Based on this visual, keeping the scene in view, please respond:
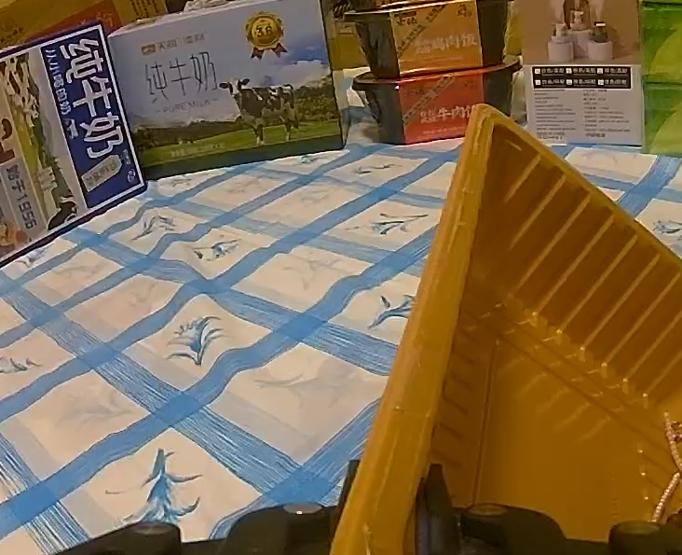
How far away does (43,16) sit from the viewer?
1.246 meters

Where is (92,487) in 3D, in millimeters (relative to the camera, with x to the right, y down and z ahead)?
(-143, 117, 365)

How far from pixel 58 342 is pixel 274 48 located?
1.474ft

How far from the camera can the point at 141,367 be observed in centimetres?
47.3

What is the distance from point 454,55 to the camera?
0.776 m

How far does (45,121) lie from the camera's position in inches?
28.64

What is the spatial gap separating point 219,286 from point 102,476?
22.3cm

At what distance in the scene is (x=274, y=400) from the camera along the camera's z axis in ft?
1.351

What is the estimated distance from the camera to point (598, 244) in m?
0.321

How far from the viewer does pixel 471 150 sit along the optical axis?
0.882 ft

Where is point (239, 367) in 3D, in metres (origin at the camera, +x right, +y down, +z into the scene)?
(-0.067, 0.059, 0.452)

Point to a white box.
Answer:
(576,61)

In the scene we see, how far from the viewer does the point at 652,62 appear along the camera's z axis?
2.063 ft

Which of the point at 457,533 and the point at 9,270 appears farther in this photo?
the point at 9,270

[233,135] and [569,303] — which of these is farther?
[233,135]

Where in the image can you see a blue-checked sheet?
(137, 352)

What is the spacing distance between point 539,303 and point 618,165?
38.8 centimetres

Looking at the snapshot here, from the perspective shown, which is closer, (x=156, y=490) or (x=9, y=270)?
(x=156, y=490)

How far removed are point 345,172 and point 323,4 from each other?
20.8 cm

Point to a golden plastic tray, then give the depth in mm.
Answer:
[566,313], 333 mm
